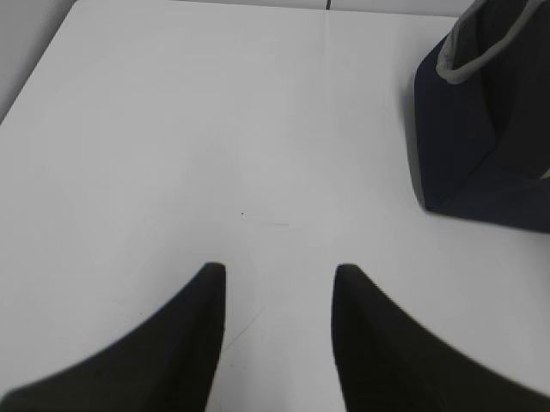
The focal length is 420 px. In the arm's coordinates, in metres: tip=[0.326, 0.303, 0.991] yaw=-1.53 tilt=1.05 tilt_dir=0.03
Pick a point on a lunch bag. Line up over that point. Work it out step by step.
Lunch bag: pixel (481, 129)
Going straight down, the gripper lands: below the picture
Gap right in the picture ≈ 0.177 m
Gap up in the picture ≈ 0.226 m
Picture right, in the arm's axes = (cos(yaw), sin(yaw)) = (cos(-1.53), sin(-1.53)) = (0.041, -0.999)
Picture up, in the arm's axes = (-sin(yaw), cos(yaw)) = (0.999, 0.041)
Move = gap right × picture right + gap up × picture up = 0.177 × (0.041, -0.999) + 0.226 × (0.999, 0.041) = (0.233, -0.168) m
New position = tip + move = (0.326, 0.303) + (0.233, -0.168) = (0.559, 0.135) m
Distance to move = √(0.233² + (-0.168)²) = 0.287 m
Lined up to begin with (within 0.02 m)? 0.287 ≥ 0.02, so no
